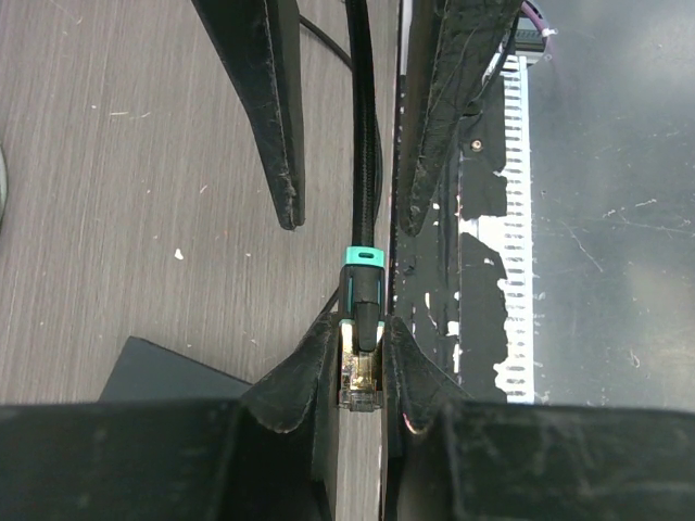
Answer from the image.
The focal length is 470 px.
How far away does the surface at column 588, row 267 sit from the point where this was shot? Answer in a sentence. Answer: The surface at column 588, row 267 is at a depth of 42.6cm.
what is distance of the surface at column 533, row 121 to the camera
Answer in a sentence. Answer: Measured from the camera, the surface at column 533, row 121 is 45.4cm away.
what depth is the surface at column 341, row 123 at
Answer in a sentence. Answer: The surface at column 341, row 123 is at a depth of 45.6cm.
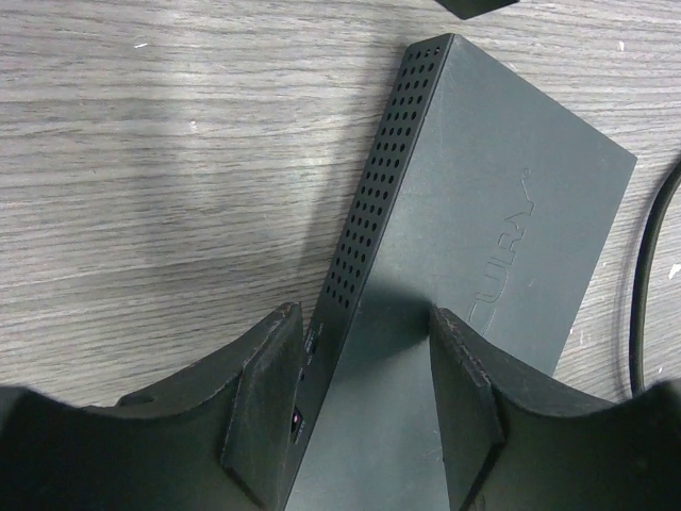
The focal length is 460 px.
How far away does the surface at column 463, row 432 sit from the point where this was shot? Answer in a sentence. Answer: The surface at column 463, row 432 is at a depth of 9.1cm.
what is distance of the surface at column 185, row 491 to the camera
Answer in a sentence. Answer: Measured from the camera, the surface at column 185, row 491 is 6.1cm away.
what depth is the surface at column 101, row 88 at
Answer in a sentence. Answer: The surface at column 101, row 88 is at a depth of 12.0cm.
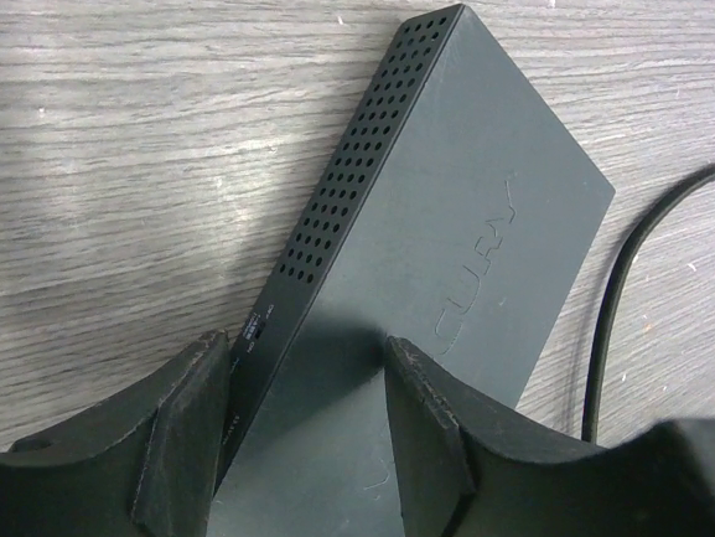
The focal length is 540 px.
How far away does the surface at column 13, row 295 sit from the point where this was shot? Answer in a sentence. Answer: The surface at column 13, row 295 is at a depth of 11.5cm.
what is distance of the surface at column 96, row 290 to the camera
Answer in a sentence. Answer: Measured from the camera, the surface at column 96, row 290 is 12.6cm away.
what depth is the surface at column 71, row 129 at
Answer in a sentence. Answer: The surface at column 71, row 129 is at a depth of 11.7cm.
